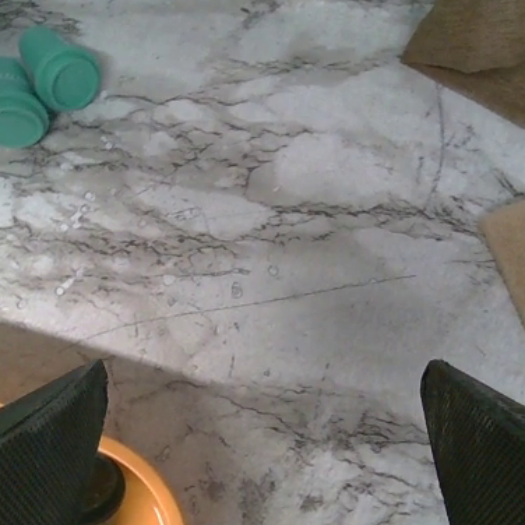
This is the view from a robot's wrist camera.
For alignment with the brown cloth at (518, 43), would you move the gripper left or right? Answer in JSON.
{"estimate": "right"}

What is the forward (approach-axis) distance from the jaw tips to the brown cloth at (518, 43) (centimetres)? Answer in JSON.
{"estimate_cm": 17.1}

